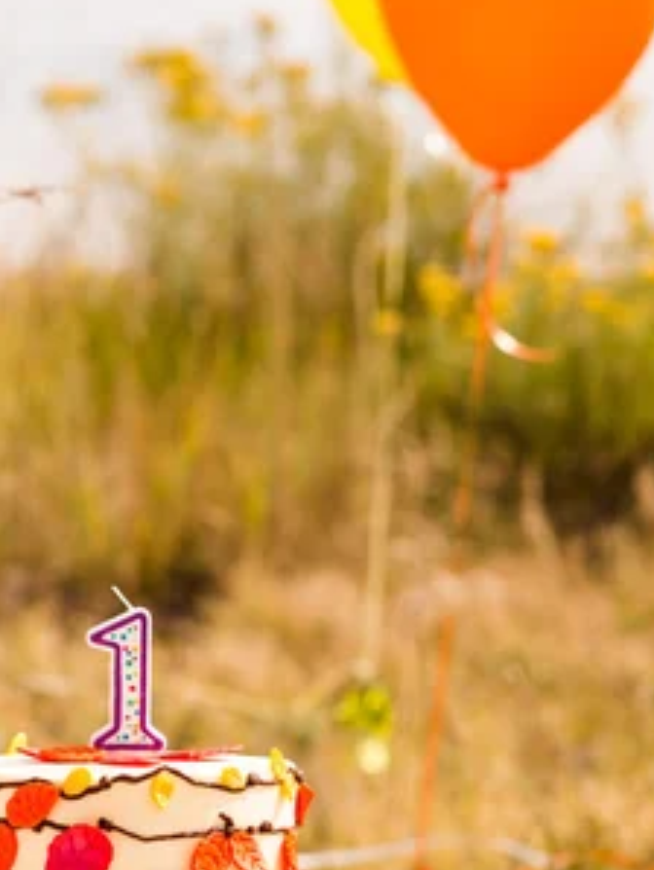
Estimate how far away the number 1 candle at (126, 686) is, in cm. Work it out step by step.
Endpoints: (127, 603), (133, 752)
True size ≈ 18.1 cm
Size in the image = √((133 − 127)² + (752 − 603)²) = 149 px
Focal length ≈ 2350 px
Depth = focal length × true size / size in the image = 2350 × 18.1 / 149 = 285.5 cm
